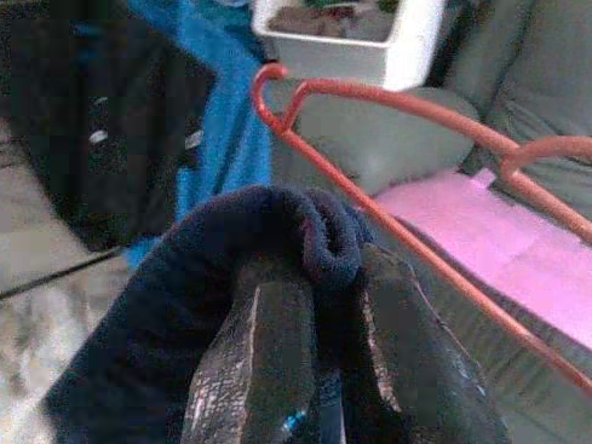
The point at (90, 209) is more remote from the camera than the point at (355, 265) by 717 millimetres.
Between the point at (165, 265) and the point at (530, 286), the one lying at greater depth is the point at (530, 286).
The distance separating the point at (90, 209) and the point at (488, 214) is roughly 777 millimetres.
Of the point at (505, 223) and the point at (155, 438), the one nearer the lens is the point at (155, 438).
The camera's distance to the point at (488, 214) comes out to 1042 millimetres.
